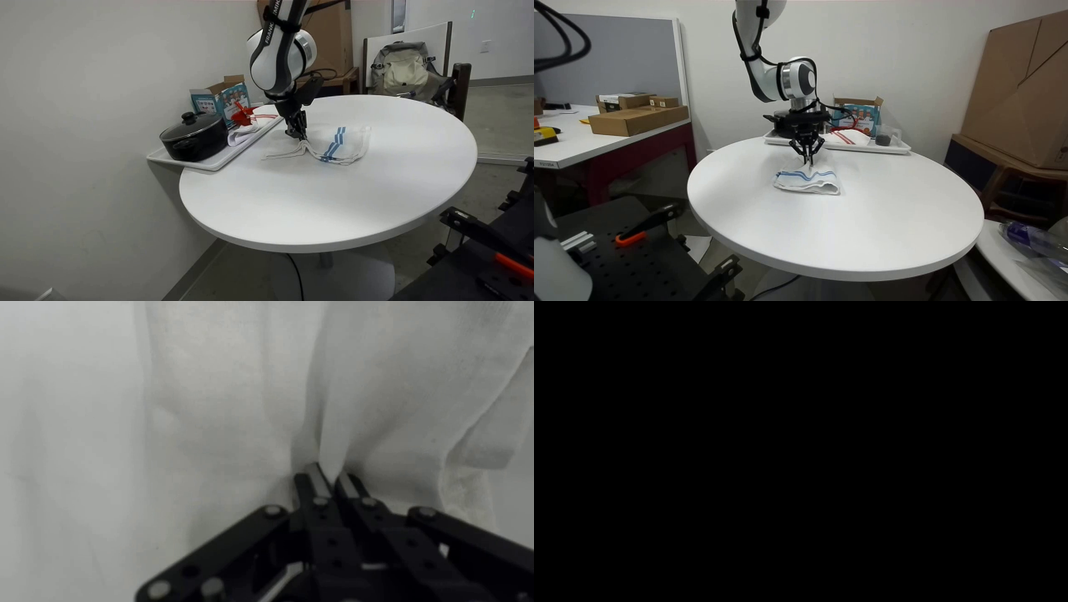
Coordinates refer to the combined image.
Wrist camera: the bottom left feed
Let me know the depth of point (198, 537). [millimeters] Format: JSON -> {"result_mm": 180}
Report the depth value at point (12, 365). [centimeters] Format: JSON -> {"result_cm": 17.9}
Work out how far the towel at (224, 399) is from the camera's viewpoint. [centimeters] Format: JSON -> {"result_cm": 16.1}
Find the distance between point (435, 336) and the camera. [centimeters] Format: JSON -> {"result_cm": 15.0}
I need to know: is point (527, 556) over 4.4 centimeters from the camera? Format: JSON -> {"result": true}
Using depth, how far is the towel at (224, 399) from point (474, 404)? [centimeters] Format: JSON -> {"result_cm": 11.5}
